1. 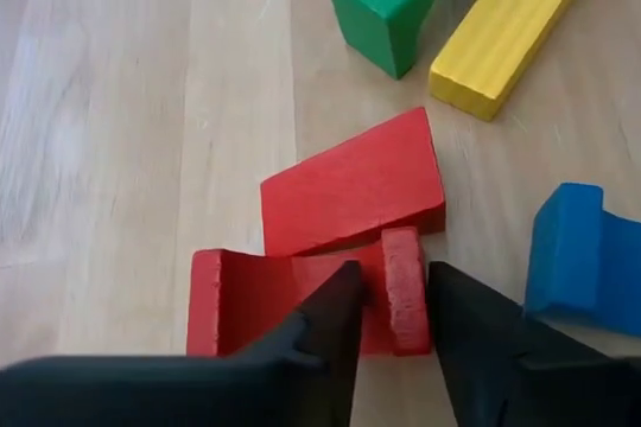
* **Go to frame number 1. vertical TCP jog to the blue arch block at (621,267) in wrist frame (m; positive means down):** -0.01
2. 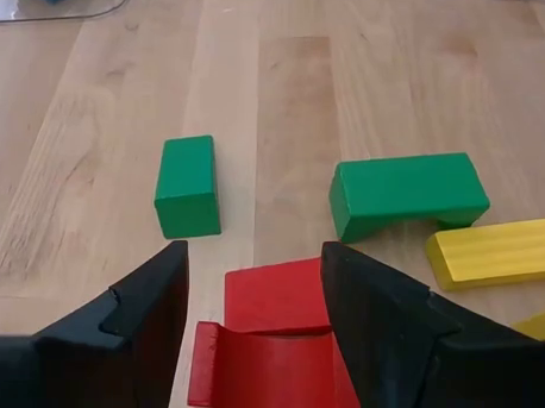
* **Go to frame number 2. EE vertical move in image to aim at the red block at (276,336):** down
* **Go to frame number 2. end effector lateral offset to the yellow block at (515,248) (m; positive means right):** 0.12
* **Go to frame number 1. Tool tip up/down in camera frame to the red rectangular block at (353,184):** up
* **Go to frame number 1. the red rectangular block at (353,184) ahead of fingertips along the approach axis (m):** 0.01
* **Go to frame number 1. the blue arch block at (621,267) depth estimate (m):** 0.10
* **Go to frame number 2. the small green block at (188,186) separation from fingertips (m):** 0.09
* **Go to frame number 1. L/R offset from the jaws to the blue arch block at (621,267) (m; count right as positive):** 0.05
